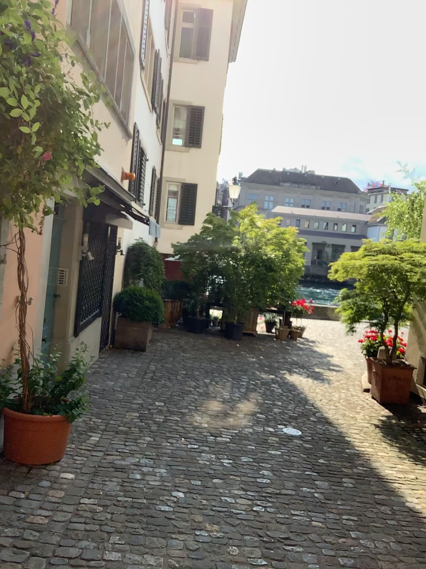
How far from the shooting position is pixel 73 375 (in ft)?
11.7

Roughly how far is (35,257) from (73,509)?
1977 mm

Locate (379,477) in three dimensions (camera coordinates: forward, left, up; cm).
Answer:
(378, -132, -155)

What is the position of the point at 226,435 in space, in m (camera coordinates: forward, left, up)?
(4.43, -0.12, -1.42)

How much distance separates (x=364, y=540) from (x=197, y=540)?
3.29ft

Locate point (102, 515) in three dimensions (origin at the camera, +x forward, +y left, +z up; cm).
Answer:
(270, 64, -132)

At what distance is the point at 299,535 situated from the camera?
9.04ft

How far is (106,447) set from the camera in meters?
3.76

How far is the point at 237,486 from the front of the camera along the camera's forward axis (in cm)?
330

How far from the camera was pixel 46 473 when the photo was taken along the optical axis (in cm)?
317

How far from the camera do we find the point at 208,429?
456 cm

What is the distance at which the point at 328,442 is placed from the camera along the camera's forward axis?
4.57 metres

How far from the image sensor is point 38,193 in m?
2.73

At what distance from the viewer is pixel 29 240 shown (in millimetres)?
3695
